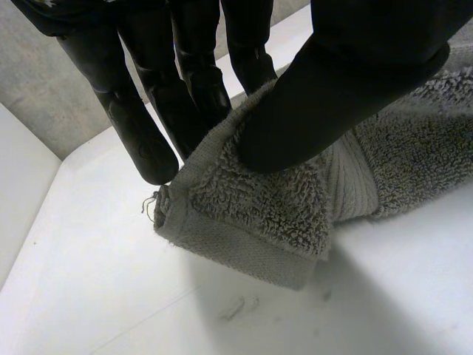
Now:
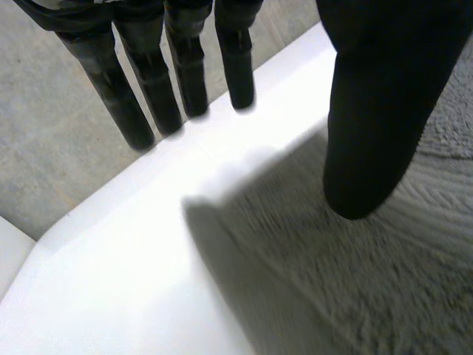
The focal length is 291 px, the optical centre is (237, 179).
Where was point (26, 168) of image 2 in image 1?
[57, 101]
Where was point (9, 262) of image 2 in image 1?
[47, 171]
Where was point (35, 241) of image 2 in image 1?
[61, 160]
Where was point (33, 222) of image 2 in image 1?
[59, 145]
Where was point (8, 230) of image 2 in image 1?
[42, 148]
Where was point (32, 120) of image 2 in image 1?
[66, 62]
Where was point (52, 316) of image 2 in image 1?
[99, 192]
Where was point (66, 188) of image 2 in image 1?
[87, 121]
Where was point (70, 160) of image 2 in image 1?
[93, 98]
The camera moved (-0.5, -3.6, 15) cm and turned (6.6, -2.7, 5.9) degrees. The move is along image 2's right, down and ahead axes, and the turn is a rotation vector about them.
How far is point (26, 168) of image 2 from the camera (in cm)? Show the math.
Match in image 1: (57, 101)
Lens distortion: small
Corrected for the turn = (57, 101) rotated by (-6.6, 2.7, -5.9) degrees = (74, 155)
Disparity in x = 74 - 26 = 48 px
Pixels from centre = 74 - 237 = -163 px
Depth = (focal length · move right - pixels from centre · move ahead) / disparity = (291 · (-0.5) - (-163) · 15) / 48 = (-145.5 - (-2445)) / 48 = 2299.5 / 48 = 47.9 cm
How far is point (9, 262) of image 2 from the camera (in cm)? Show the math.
Match in image 1: (47, 171)
Lens distortion: small
Corrected for the turn = (47, 171) rotated by (-6.6, 2.7, -5.9) degrees = (67, 223)
Disparity in x = 67 - 9 = 58 px
Pixels from centre = 67 - 237 = -170 px
Depth = (focal length · move right - pixels from centre · move ahead) / disparity = (291 · (-0.5) - (-170) · 15) / 58 = (-145.5 - (-2550)) / 58 = 2404.5 / 58 = 41.5 cm
